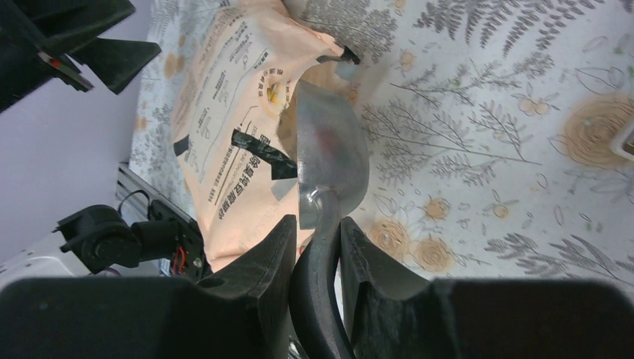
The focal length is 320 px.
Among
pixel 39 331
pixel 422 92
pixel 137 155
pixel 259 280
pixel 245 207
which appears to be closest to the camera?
pixel 39 331

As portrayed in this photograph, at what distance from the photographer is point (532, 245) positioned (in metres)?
0.223

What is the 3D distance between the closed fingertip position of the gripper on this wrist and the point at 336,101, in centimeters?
7.0

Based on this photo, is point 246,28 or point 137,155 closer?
point 246,28

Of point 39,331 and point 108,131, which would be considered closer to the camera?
point 39,331

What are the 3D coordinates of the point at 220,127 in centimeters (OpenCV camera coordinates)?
(-10.2, -5.7, 32.8)

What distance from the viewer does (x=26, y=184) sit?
0.612m

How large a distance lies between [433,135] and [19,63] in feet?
1.243

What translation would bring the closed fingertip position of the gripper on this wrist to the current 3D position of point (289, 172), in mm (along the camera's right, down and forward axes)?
(-27, -28, 142)

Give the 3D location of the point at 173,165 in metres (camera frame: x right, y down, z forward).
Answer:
(-0.253, -0.030, 0.558)

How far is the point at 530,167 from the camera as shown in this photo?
224 millimetres

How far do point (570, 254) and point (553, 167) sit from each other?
58mm

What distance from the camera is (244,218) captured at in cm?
33.0

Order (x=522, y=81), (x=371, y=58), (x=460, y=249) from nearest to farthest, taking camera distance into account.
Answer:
(x=522, y=81), (x=460, y=249), (x=371, y=58)

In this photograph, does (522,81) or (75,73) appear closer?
(522,81)

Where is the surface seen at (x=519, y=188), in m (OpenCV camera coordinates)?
(0.142, 0.004, 0.228)

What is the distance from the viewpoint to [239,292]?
0.212 feet

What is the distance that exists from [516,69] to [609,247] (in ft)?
0.433

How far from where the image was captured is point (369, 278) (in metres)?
0.077

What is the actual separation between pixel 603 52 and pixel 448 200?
0.135 m

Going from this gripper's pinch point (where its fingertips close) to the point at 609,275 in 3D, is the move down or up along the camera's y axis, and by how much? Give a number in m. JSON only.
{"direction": "down", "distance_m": 0.039}

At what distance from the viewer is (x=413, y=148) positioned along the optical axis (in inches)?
11.03

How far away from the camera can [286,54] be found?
0.277m

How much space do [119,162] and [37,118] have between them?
0.167 meters

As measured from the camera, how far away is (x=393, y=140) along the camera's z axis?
0.292 meters

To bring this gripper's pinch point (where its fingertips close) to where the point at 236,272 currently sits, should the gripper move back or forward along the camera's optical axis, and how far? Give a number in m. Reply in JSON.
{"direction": "back", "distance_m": 0.067}

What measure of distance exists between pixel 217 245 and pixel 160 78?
1.318ft
